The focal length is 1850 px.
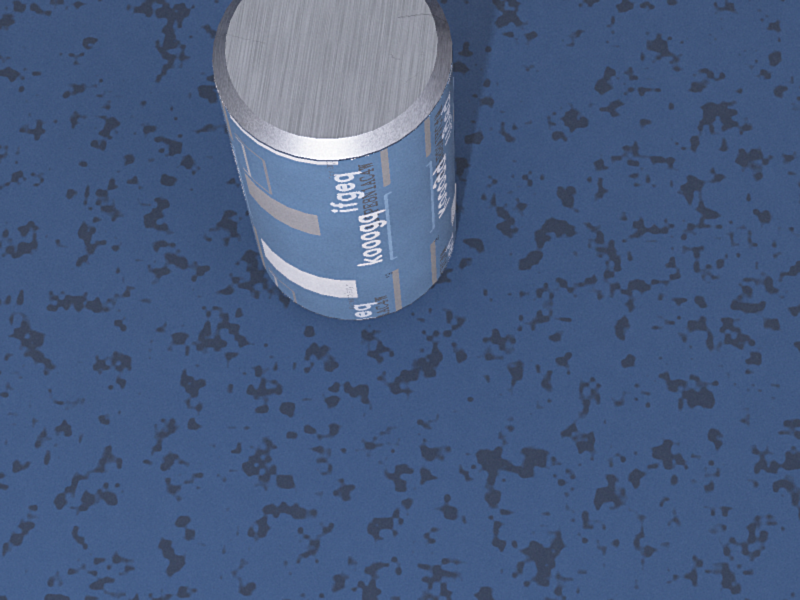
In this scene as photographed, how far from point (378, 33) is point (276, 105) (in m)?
0.035

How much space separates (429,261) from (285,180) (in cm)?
8.4

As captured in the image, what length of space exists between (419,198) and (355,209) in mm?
23

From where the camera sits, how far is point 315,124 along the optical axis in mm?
494

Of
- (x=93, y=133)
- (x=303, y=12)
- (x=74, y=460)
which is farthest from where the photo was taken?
(x=93, y=133)

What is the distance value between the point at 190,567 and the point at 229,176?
0.444ft

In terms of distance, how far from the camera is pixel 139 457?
1.928 feet

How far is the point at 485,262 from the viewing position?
2.000 ft

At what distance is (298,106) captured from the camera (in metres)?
0.496

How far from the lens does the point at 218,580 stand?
1.874ft

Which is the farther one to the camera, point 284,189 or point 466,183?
point 466,183

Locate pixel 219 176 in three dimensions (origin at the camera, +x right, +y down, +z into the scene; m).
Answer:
(-0.061, -0.042, 0.626)

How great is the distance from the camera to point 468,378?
59.4 cm

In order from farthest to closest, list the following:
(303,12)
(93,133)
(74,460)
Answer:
1. (93,133)
2. (74,460)
3. (303,12)

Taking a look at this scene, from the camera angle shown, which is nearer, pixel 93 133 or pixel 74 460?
pixel 74 460

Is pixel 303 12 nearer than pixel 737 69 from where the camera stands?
Yes

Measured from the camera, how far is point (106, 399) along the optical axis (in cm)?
59.6

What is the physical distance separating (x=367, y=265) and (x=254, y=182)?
49mm

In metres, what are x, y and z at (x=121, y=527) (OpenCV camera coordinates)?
(-0.087, 0.071, 0.579)

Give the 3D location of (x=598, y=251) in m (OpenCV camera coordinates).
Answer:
(0.065, -0.016, 0.610)

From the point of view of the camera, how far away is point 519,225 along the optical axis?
61.4cm

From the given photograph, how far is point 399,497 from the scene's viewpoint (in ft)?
1.901

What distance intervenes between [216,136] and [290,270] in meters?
0.078
